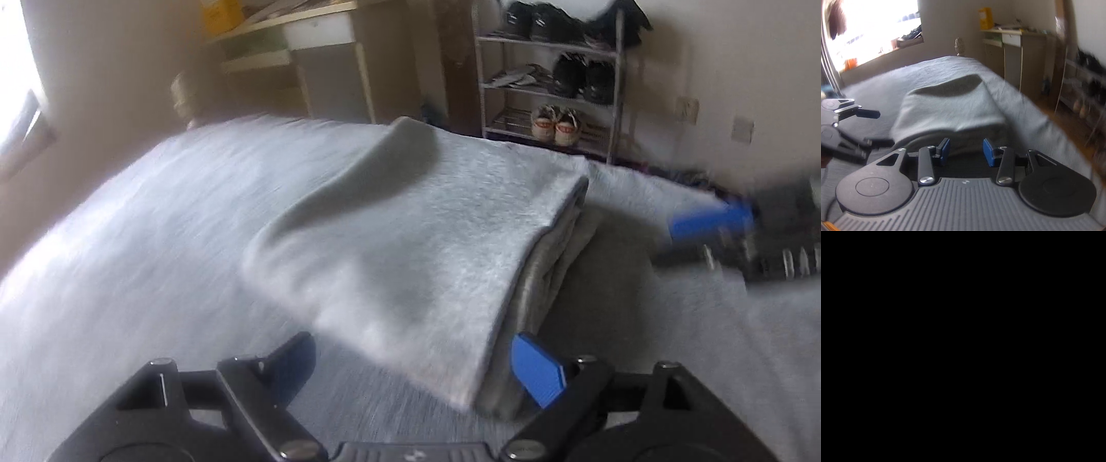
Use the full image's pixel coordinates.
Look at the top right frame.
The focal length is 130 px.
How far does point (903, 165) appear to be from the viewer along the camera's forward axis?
2.64 inches

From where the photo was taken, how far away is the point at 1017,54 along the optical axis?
3.813ft

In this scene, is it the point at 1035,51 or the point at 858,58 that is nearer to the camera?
the point at 1035,51

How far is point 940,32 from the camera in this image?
151.2 cm

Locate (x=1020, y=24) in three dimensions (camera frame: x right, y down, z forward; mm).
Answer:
(647, -1051, 1236)

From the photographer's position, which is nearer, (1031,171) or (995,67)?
(1031,171)

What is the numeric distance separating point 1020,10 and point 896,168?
198.0cm

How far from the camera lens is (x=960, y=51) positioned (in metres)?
1.004

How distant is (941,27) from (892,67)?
87.9 cm

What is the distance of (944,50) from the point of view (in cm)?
163.1

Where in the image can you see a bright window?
(874, 26)

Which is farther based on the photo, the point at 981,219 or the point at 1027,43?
the point at 1027,43

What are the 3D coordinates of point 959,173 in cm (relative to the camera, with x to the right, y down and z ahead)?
(-1.0, 9.9, 20.1)

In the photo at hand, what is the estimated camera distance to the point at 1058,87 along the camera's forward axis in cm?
103.2

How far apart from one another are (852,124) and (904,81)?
32.3 centimetres

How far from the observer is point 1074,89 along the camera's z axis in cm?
90.6

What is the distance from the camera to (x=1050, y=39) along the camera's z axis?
95.8cm

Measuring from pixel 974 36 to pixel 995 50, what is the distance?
34.9 cm
